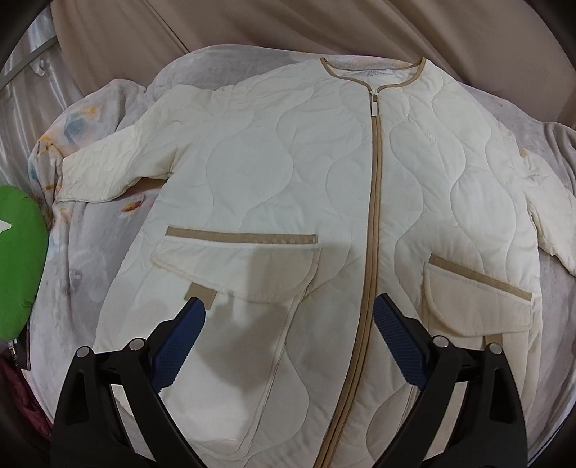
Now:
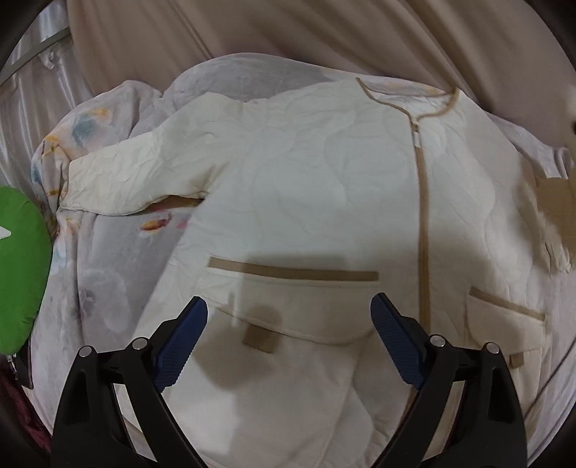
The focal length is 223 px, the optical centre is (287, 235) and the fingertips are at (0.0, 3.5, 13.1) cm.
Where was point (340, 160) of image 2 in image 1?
[291, 133]
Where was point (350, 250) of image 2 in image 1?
[295, 215]
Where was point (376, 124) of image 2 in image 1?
[333, 97]
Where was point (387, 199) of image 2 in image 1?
[336, 167]
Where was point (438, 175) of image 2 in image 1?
[397, 142]
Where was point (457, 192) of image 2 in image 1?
[418, 157]
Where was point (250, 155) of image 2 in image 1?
[210, 136]
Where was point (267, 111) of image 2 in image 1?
[231, 96]
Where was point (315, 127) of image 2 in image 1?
[272, 105]
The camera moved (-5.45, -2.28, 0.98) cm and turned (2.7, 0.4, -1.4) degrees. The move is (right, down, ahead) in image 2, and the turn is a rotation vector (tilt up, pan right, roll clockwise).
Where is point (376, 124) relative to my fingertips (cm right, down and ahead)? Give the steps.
In image 1: (333, 97)
Lens distortion: too large to triangulate
Estimated depth ≈ 25.4 cm
Right of the camera ≈ 11.9 cm
Down from the camera ≈ -14.9 cm
Offset = (right, down, depth) − fingertips = (11.9, -14.9, 25.4) − (0.0, 3.5, 13.1) = (11.9, -18.4, 12.3) cm
Between the fingers? no
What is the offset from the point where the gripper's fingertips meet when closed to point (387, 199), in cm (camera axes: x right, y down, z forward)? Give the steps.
In image 1: (336, 167)
Lens distortion: too large to triangulate
Estimated depth ≈ 21.7 cm
Right of the camera ≈ 10.5 cm
Down from the camera ≈ -3.8 cm
Offset = (right, down, depth) − fingertips = (10.5, -3.8, 21.7) − (0.0, 3.5, 13.1) = (10.5, -7.3, 8.6) cm
Between the fingers? no
